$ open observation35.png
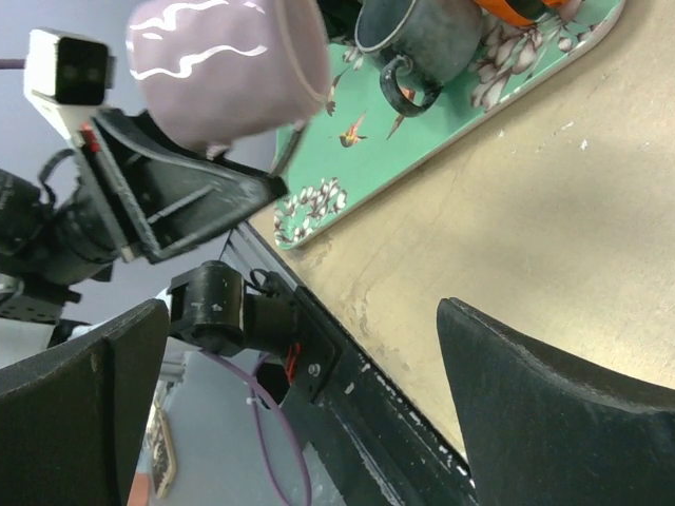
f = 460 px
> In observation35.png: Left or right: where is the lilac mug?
left
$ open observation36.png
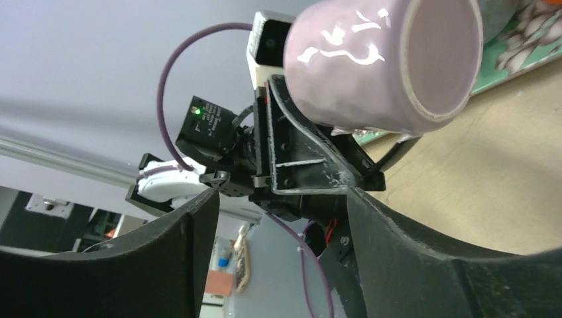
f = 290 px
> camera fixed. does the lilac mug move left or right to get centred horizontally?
left
